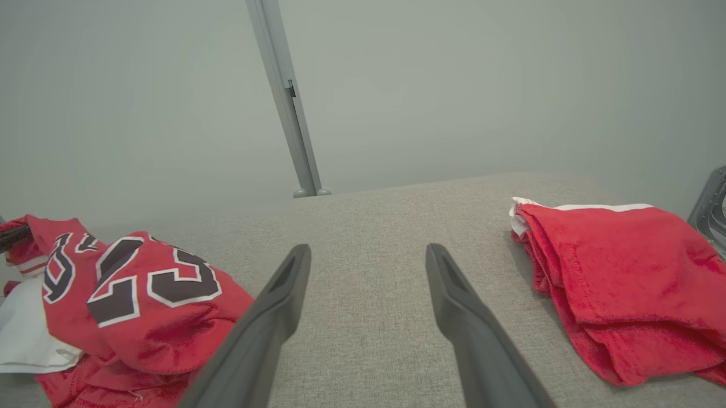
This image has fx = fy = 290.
[request] Depth comparison between the garment at <132, 295> and the spot at pixel <247, 145>: which is farther? Tell me briefly.
[reply] The spot at pixel <247, 145>.
[request] How far apart, point to point, are the garment at <132, 295> and the spot at pixel <274, 48>? Tell me briefly.
[reply] Somewhere around 591 millimetres.
[request] How far are the spot at pixel <509, 241> and the spot at pixel <614, 280> from each other? Answer in a sentence.
[reply] My estimate is 102 millimetres.
[request] Is the spot at pixel <509, 241> or is the spot at pixel <274, 48> the farther one from the camera? Answer in a sentence.
[reply] The spot at pixel <274, 48> is deeper.
[request] Give me the difference in range between the spot at pixel <638, 213> and the spot at pixel <614, 280>, the first being farther. Answer in a sentence.
[reply] My estimate is 61 millimetres.
[request] What distance is the spot at pixel <248, 361> from the camera at? Tell me briefly.
[reply] Depth: 60 millimetres.
[request] Say the depth of the spot at pixel <180, 186>. Tell me briefly.
[reply] Around 786 millimetres.
